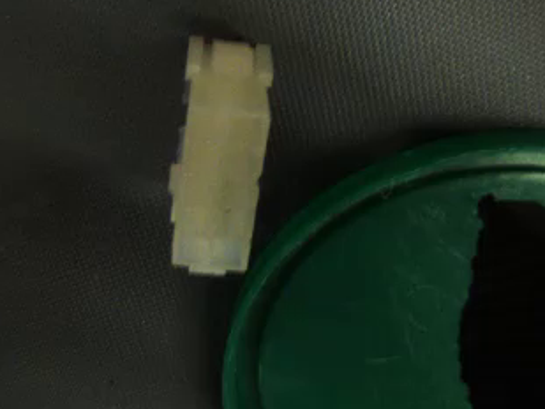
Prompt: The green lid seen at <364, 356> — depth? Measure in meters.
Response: Maybe 0.176 m.

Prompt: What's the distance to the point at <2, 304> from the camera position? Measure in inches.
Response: Estimated at 6.8 in.

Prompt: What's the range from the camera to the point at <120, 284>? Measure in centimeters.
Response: Depth: 17.2 cm.

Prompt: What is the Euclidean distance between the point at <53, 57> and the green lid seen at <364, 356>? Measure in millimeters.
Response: That's roughly 69 mm.

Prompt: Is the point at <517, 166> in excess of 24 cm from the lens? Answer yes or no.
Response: No.

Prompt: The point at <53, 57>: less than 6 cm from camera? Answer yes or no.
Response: No.

